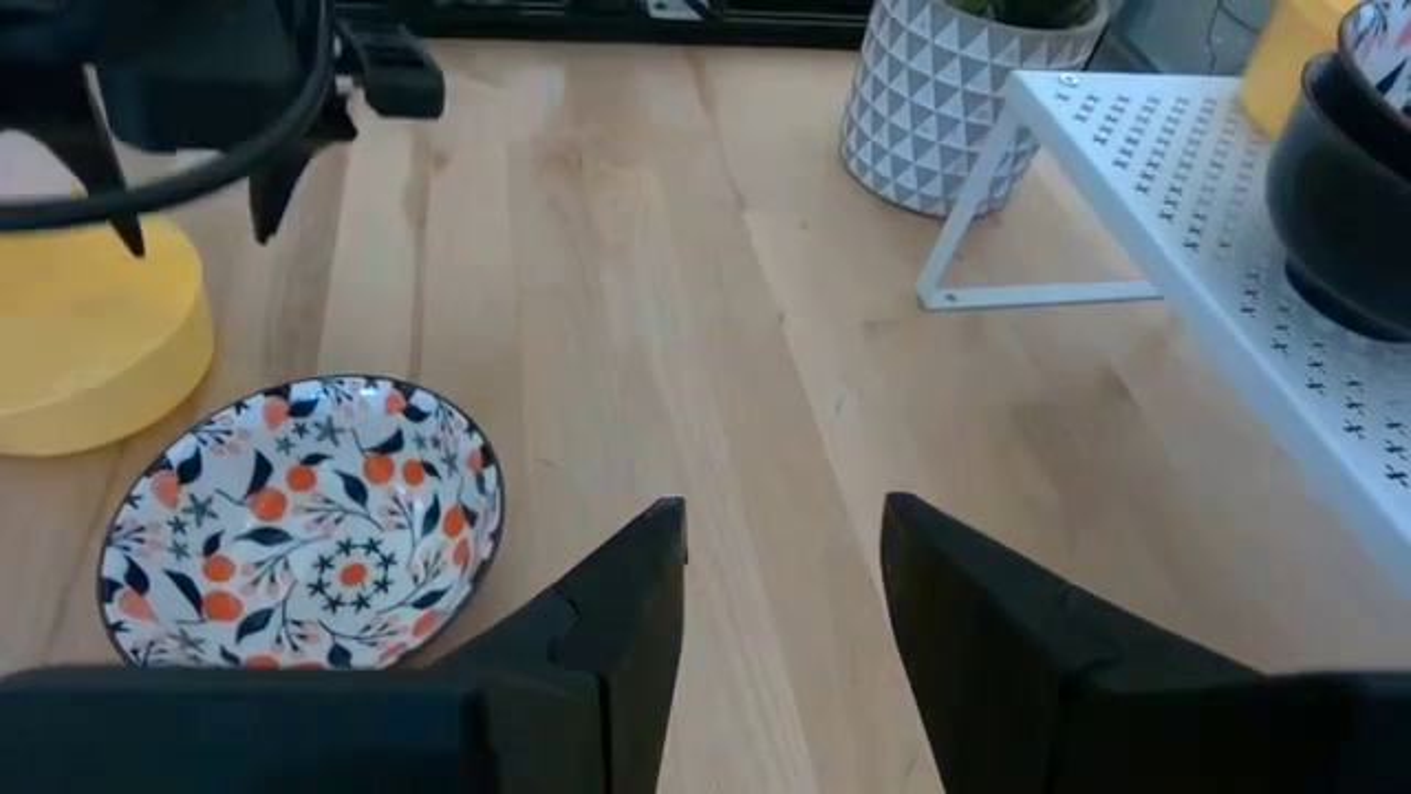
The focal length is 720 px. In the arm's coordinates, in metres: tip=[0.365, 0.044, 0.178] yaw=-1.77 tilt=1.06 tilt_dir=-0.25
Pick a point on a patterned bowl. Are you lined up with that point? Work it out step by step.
Patterned bowl: at (298, 519)
Where the gripper would land if lowered straight down: (698, 790)
Error right in the image ≈ -0.157 m
Error up in the image ≈ 0.086 m
Image right, in the arm's axes = (cos(yaw), sin(yaw)) = (cos(-1.77), sin(-1.77)) = (-0.198, -0.980)
Image up, in the arm's axes = (-sin(yaw), cos(yaw)) = (0.980, -0.198)
Move = error right * image right + error up * image up = -0.157 * (-0.198, -0.980) + 0.086 * (0.980, -0.198) = (0.115, 0.137) m
Target = tip + move = (0.365, 0.044) + (0.115, 0.137) = (0.480, 0.181) m
Distance to move = sqrt(0.115^2 + 0.137^2) = 0.179 m
Lined up (within 0.02 m)? 0.179 >= 0.02, so no
